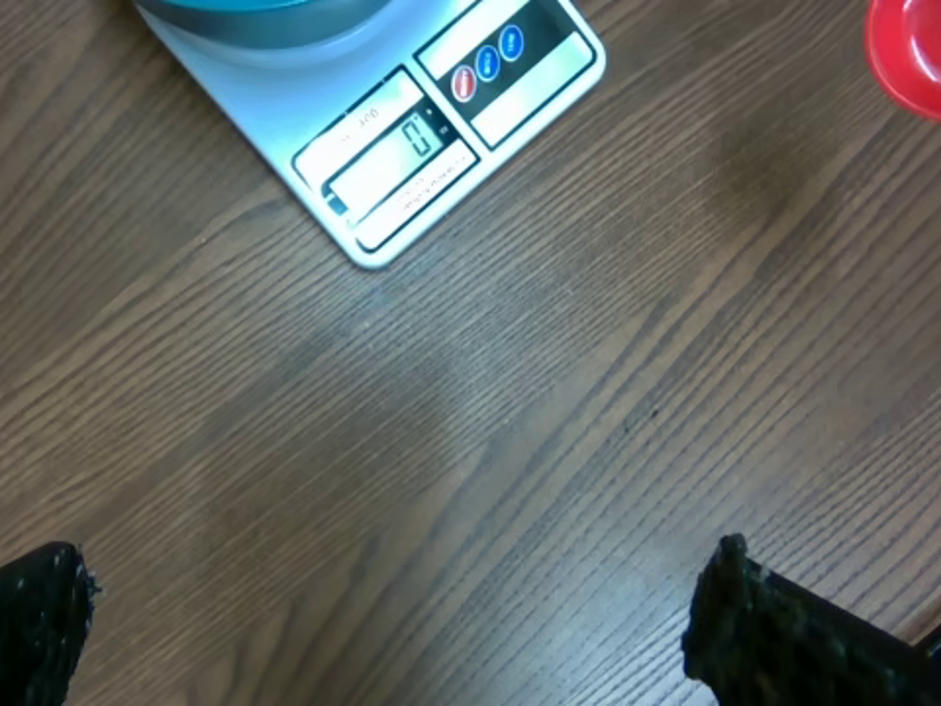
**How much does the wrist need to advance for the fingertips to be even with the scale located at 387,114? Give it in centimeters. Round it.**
Around 23 centimeters to go.

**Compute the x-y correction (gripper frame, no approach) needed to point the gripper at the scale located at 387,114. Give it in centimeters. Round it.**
It's 1 centimeter to the left and 4 centimeters up.

